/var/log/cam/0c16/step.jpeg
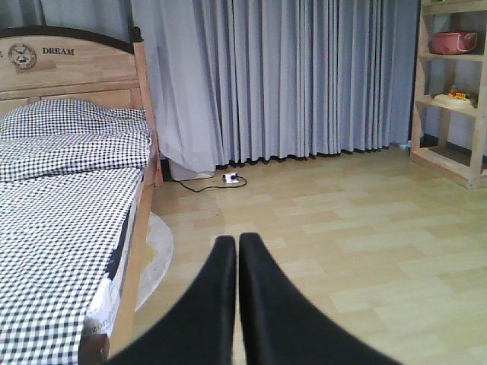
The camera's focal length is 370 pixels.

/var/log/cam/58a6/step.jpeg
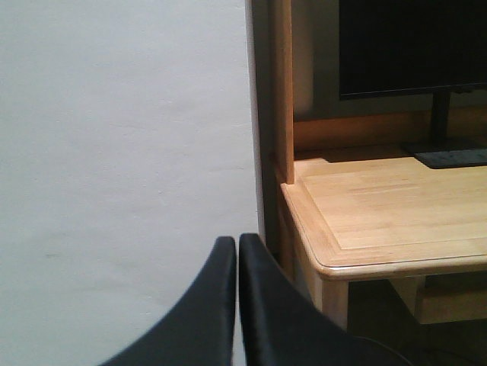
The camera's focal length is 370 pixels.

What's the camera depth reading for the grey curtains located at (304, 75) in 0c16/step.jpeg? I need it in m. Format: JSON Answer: {"result_m": 2.97}
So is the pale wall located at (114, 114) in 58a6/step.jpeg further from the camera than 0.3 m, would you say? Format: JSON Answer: {"result": true}
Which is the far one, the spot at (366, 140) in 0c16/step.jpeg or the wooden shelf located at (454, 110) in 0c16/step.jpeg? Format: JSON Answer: {"result": "spot at (366, 140) in 0c16/step.jpeg"}
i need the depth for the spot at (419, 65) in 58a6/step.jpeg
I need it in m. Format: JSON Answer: {"result_m": 0.81}
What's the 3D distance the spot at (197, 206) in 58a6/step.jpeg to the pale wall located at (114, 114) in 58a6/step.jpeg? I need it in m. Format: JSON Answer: {"result_m": 0.25}
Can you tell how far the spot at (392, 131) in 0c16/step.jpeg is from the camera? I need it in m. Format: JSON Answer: {"result_m": 3.06}
